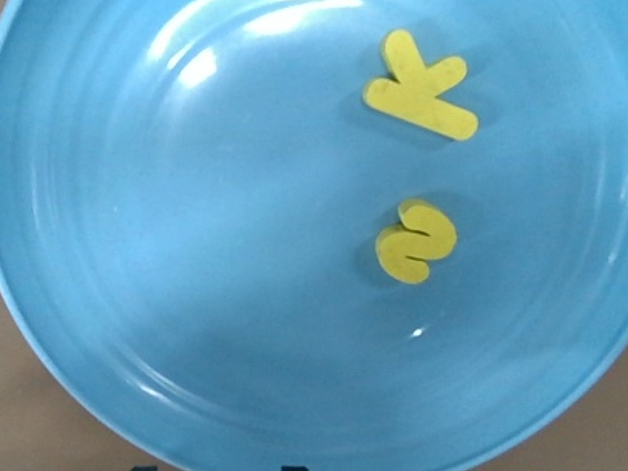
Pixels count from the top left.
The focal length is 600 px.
What's the camera depth reading for the point at (320,400)?

I'd say 20.7 centimeters.

Give the depth of the blue plate at (142,206) relative to the camera.

18.5 centimeters from the camera.

Depth reading at the point at (159,36)?

The camera is 16.9 centimeters from the point at (159,36).

which is nearer, the point at (347,149) or the point at (45,382)

It looks like the point at (347,149) is nearer.

Give the depth of the point at (198,433) relative to the camera.

It's about 19.9 centimeters away.

What depth would a depth sensor at the camera report for the point at (264,213)?

It's roughly 18.8 centimeters from the lens.

